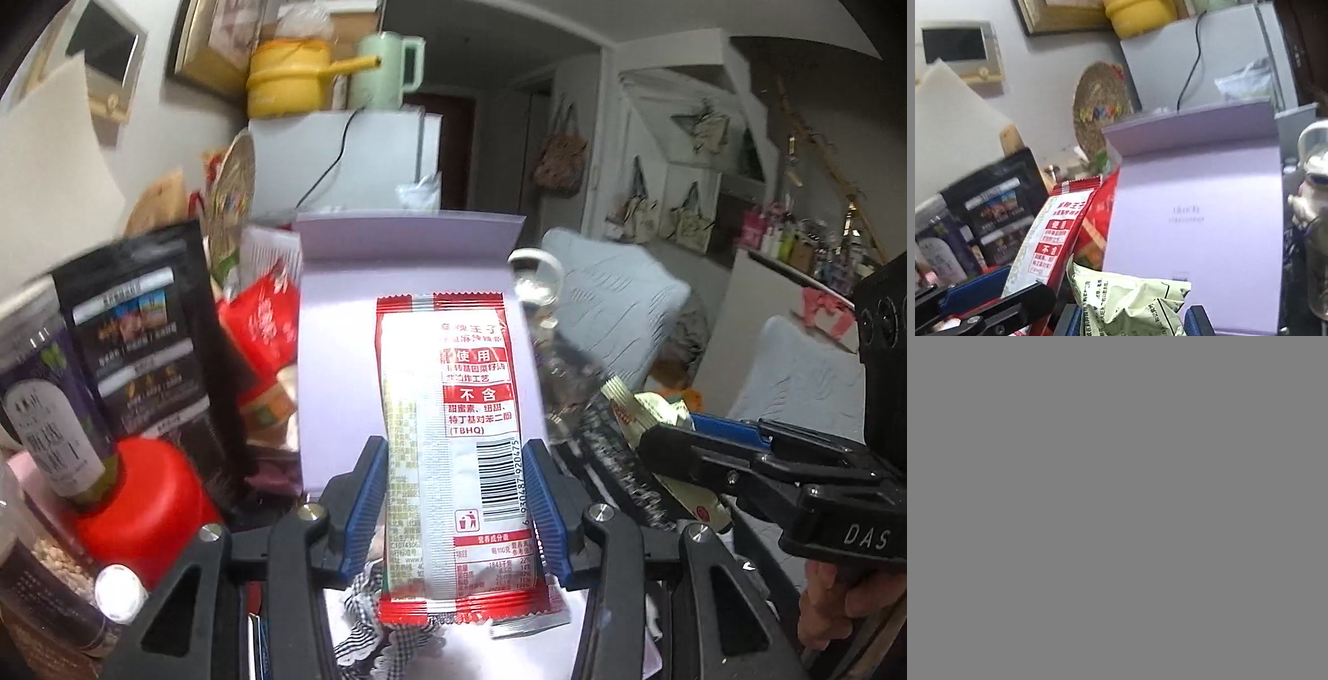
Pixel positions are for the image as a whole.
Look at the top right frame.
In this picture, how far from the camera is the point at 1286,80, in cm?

About 79.8 centimeters.

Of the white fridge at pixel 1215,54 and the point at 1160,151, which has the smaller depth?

The point at 1160,151 is closest.

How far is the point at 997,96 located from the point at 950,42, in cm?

Roughly 17.3 centimeters in a straight line.

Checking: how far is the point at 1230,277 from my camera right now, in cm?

Its depth is about 28.5 centimeters.

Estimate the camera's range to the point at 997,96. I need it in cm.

I'd say 64.1 centimeters.

